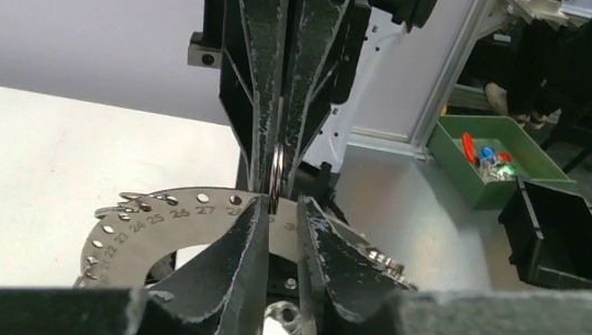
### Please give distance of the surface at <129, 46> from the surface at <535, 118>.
223.3 centimeters

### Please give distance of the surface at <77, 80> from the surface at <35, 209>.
30.5 centimeters

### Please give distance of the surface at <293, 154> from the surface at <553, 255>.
74.0 centimeters

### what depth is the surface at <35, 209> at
62.3 centimeters

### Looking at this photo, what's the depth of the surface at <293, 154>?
16.6 centimeters

